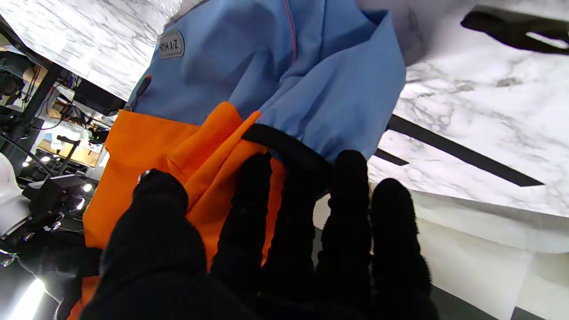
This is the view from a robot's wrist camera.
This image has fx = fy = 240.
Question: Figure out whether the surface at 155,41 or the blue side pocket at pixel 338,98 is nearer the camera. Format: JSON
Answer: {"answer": "blue side pocket at pixel 338,98"}

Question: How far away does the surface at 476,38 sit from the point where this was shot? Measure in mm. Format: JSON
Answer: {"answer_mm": 145}

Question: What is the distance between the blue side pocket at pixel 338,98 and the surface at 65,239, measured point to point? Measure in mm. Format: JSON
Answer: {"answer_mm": 300}

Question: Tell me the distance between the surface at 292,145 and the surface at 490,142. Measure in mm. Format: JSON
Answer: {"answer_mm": 224}

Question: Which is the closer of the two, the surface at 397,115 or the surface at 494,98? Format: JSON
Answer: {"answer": "surface at 494,98"}

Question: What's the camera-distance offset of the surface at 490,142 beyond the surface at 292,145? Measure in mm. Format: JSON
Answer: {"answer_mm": 106}

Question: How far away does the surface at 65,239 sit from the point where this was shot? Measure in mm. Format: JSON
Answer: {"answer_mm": 249}

